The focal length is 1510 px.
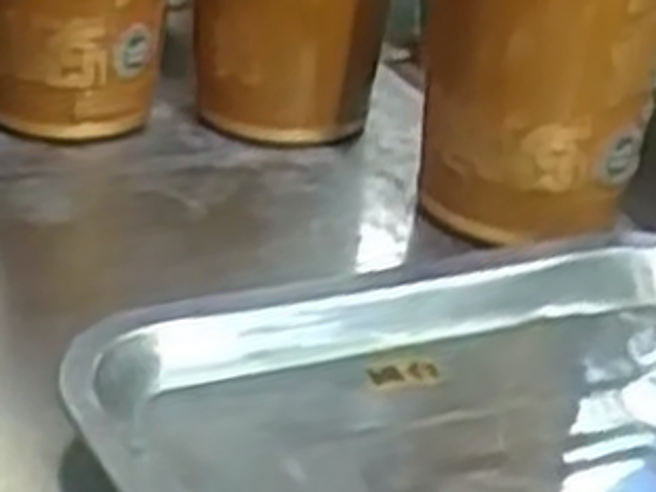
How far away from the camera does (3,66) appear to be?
643 millimetres

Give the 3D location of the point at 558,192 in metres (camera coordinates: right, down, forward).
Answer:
(0.086, -0.021, 0.593)

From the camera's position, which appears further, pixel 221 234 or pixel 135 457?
pixel 221 234

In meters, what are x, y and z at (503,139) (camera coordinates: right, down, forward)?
(0.064, -0.040, 0.577)

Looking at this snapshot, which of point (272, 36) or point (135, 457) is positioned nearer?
point (135, 457)

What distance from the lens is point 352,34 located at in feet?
2.214

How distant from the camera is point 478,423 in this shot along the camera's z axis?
1.621 ft

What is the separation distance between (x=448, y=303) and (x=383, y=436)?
0.073m

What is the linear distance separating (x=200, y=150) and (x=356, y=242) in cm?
9.7

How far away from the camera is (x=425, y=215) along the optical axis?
63.1 centimetres

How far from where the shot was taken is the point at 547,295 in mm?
559

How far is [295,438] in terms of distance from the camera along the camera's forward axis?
1.533 feet

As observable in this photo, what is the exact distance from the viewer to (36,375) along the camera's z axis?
472 mm

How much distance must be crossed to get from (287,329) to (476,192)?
0.124m

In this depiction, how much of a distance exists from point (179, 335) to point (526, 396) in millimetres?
114

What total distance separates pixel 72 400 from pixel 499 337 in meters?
0.164

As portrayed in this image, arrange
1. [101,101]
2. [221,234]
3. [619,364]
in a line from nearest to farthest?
[619,364] → [221,234] → [101,101]

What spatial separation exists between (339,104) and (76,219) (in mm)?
154

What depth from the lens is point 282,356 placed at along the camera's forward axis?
49.8 centimetres

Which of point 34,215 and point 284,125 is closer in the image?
point 34,215

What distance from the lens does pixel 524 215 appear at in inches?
23.58

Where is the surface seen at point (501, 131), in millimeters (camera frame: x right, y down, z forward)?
(63, -43, 577)

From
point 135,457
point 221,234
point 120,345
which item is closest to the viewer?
point 135,457
